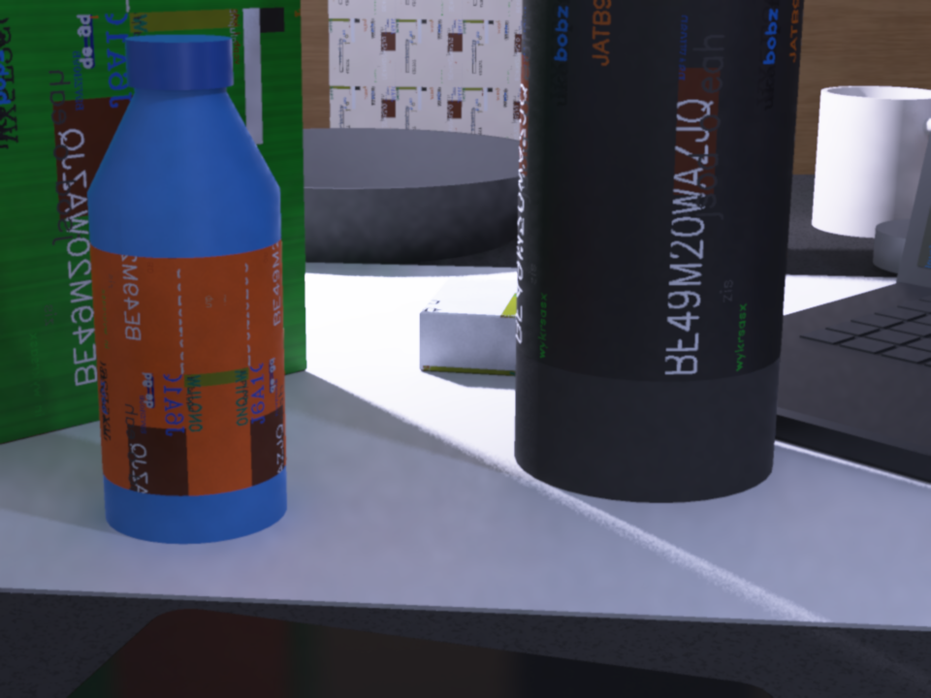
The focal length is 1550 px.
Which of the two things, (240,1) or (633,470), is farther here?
(240,1)

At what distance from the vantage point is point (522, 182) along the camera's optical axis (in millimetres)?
497

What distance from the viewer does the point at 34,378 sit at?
0.540 m

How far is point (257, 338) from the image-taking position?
0.448 metres

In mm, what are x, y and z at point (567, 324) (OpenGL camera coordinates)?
(32, 8, -484)

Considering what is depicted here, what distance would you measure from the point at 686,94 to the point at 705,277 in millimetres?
56

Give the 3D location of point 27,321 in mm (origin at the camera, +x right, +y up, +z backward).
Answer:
(-151, 10, -534)

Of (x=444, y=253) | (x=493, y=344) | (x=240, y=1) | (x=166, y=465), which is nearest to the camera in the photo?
(x=166, y=465)

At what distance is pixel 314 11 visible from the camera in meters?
2.731

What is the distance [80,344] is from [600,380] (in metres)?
0.191

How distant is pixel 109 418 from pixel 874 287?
17.90 inches

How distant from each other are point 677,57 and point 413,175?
22.17 inches

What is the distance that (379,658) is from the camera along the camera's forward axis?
1.211 feet

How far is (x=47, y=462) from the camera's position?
51.9 centimetres

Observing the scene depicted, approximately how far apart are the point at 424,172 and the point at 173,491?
0.580 metres

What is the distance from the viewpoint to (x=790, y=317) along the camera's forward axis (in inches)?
26.44

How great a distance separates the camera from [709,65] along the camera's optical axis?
17.84 inches

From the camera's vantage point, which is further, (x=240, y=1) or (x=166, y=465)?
(x=240, y=1)

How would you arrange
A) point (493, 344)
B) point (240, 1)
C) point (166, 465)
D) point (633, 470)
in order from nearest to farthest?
point (166, 465)
point (633, 470)
point (240, 1)
point (493, 344)

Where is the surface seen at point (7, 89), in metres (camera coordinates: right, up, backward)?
(-0.151, 0.086, -0.511)

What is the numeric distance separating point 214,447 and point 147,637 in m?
0.080

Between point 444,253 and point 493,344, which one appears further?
point 444,253

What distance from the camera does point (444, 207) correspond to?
81.5 centimetres
